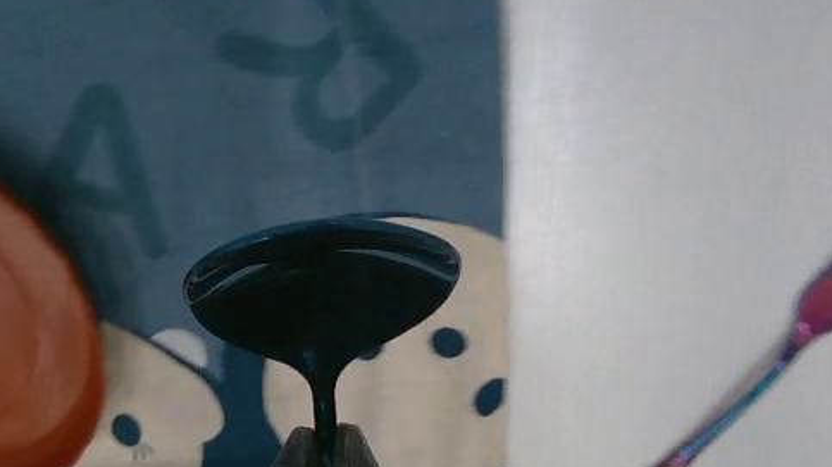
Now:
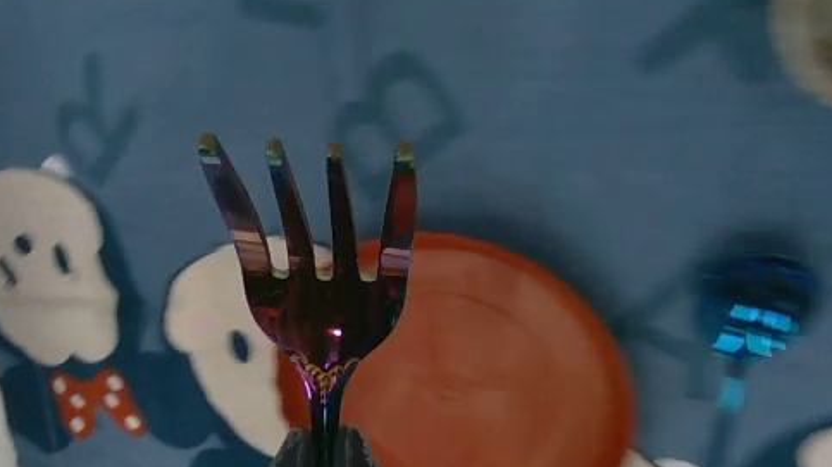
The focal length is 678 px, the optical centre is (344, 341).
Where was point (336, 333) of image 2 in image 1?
moved
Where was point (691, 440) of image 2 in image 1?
[173, 304]
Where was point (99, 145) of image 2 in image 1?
out of view
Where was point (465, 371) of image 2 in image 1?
out of view
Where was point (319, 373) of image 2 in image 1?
moved
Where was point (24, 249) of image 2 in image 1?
out of view
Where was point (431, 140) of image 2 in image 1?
out of view
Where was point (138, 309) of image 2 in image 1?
out of view
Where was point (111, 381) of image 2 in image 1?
out of view
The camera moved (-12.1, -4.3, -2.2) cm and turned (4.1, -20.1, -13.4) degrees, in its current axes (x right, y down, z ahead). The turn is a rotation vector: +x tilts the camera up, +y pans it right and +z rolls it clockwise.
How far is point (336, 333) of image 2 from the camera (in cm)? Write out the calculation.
Same point in image 1: it moved, so can't triangulate
Depth ≈ 12.3 cm
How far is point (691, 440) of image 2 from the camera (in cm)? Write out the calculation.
Same point in image 1: (173, 304)
Lens distortion: small
Without the rotation = (173, 304) rotated by (-4.1, 20.1, 13.4) degrees = (420, 343)
Shift in x = 420 - 691 = -271 px
Pixels from centre = 420 - 344 = 76 px
Depth = (focal length · move right - pixels from centre · move ahead) / shift = (678 · (-12.1) - 76 · (-2.2)) / (-271) = (-8203.8 - (-167.2)) / (-271) = -8036.6 / (-271) = 29.7 cm
